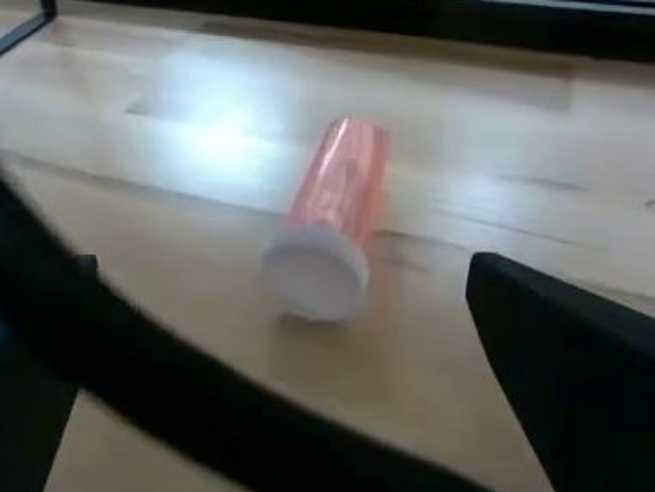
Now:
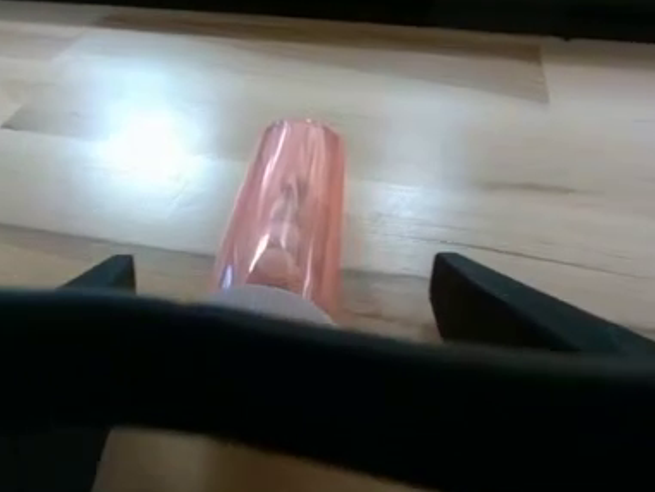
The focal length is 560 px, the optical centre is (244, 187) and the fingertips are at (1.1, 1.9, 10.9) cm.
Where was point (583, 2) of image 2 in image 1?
[613, 28]
